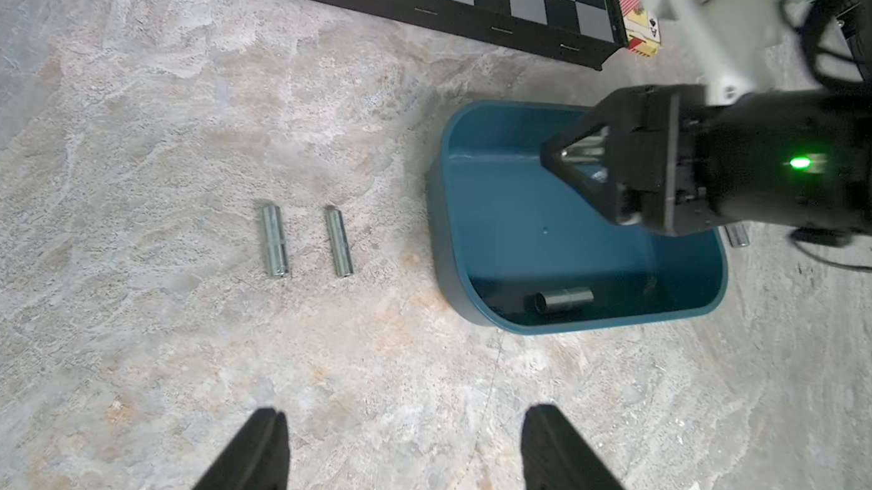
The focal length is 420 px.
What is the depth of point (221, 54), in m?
0.337
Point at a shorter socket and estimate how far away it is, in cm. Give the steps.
Pixel: (270, 216)
Opposite edges: (271, 203), (278, 277)
Size in pixels = sqrt((278 - 271)^2 + (277 - 203)^2) = 74 px
Real size: about 4.8 cm
Distance from the camera = focal length * real size / size in pixels = 420 * 4.8 / 74 = 27.2 cm
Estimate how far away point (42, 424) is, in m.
0.233
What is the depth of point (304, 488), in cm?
26.1
